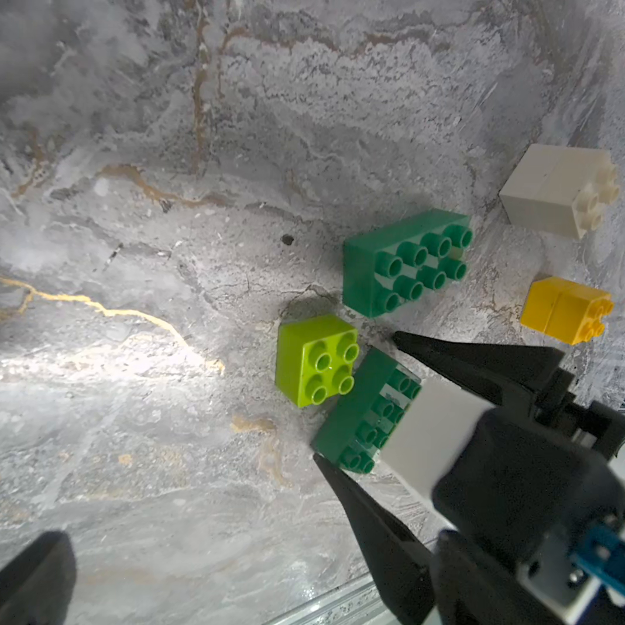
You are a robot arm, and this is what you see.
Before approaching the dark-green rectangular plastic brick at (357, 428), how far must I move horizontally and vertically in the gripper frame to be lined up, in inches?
2.1 inches to the right, 1.8 inches down

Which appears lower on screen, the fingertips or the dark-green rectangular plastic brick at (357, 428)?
The fingertips

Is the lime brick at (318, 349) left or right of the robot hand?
Right

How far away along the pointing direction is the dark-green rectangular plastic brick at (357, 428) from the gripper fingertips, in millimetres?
103 millimetres

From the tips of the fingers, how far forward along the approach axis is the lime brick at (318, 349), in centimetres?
8.3 centimetres

